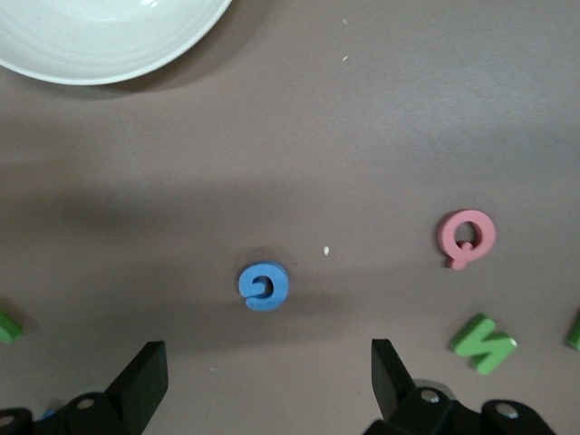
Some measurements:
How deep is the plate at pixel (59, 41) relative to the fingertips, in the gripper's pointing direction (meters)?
About 0.048 m
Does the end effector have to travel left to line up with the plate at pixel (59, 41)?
Yes
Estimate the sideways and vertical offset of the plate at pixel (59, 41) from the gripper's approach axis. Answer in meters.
0.118 m to the left, then 0.154 m up
